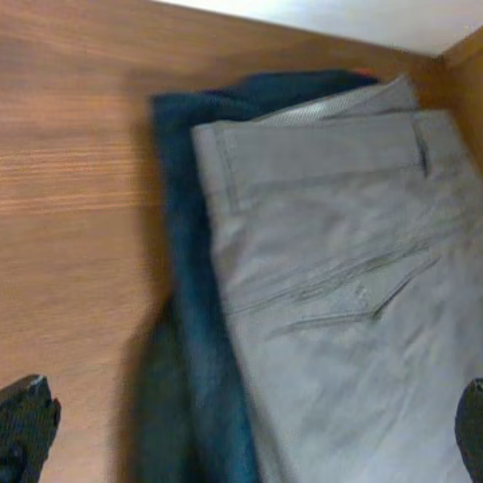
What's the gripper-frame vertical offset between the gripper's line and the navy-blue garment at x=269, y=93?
3.9 centimetres up.

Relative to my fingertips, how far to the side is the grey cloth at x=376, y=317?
7.7 centimetres to the right.

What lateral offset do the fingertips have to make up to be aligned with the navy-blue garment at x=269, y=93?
0.8 centimetres to the right.

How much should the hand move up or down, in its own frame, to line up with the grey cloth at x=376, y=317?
9.0 centimetres down.

